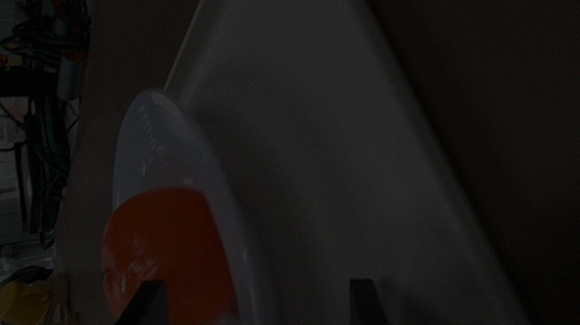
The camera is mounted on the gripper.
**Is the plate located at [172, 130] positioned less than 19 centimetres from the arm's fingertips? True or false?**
true

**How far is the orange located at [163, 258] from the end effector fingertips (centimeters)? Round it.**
7

